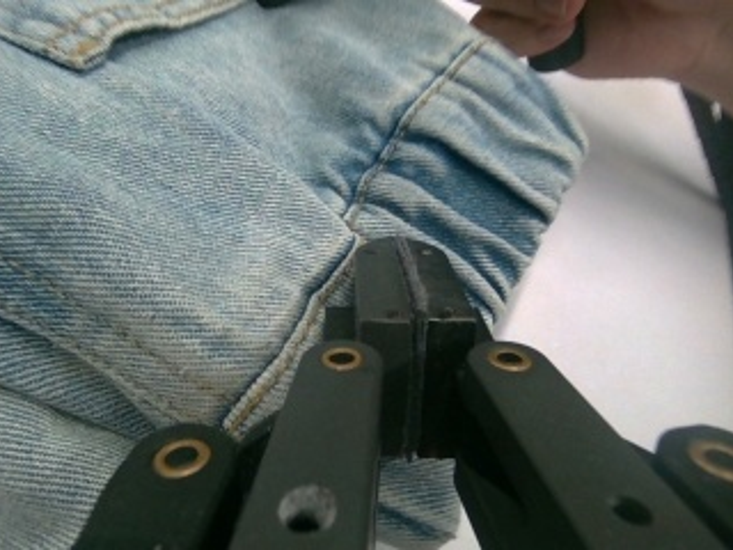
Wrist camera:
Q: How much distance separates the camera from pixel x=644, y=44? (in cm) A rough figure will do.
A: 21 centimetres
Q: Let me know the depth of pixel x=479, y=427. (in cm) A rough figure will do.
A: 7 centimetres
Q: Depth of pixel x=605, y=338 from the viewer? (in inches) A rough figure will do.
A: 7 inches
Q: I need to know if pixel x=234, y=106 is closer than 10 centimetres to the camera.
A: no
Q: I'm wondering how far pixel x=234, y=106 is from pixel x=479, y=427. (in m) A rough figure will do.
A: 0.12 metres
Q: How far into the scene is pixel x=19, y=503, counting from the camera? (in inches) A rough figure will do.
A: 3 inches
